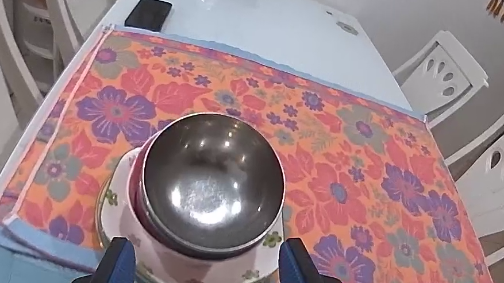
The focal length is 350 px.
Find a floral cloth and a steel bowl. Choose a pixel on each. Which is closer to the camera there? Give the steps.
Floral cloth: at (374, 208), depth ≈ 49.1 cm
Steel bowl: at (212, 179), depth ≈ 30.2 cm
Depths: 30.2 < 49.1
Closer: steel bowl
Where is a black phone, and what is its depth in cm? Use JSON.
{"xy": [151, 11], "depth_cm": 74.3}
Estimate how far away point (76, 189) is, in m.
0.381
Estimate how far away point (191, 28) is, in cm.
75.0
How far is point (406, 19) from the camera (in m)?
1.172
